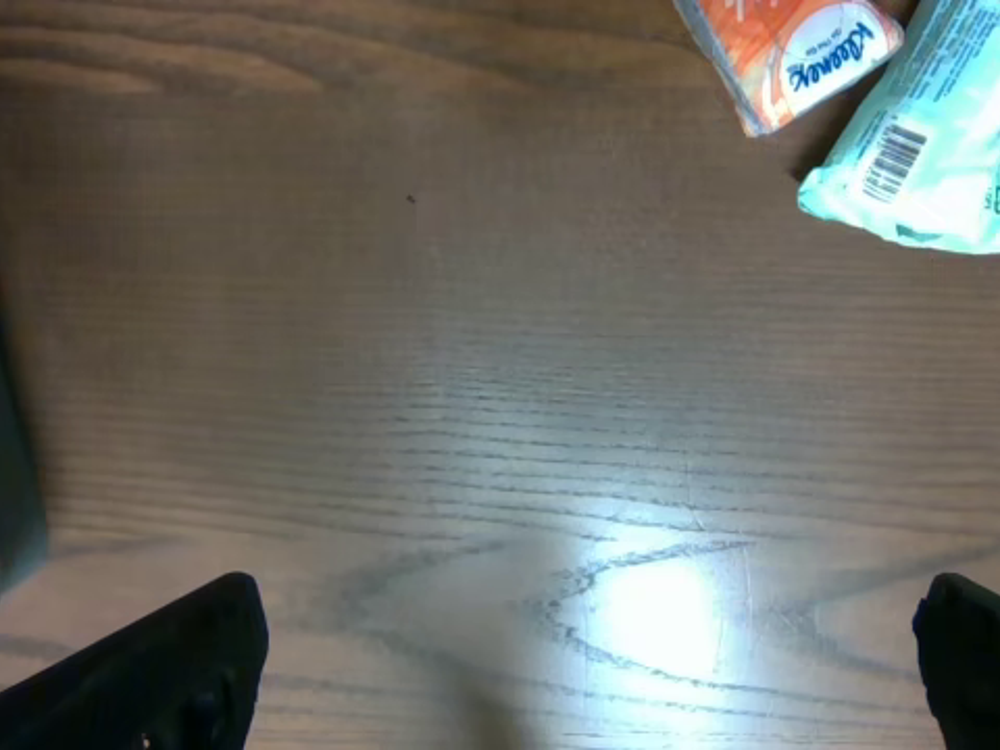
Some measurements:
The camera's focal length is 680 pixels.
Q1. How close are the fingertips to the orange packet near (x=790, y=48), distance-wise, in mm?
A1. 187 millimetres.

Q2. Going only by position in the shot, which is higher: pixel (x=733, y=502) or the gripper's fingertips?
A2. Pixel (x=733, y=502).

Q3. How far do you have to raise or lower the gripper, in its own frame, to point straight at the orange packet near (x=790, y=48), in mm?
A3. Up by 72 millimetres.

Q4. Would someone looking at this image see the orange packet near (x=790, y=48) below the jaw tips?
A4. No.

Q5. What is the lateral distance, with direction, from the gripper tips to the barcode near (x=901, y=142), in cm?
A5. Right by 10.2 centimetres.

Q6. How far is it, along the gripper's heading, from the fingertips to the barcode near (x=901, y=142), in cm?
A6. 15.7 centimetres.

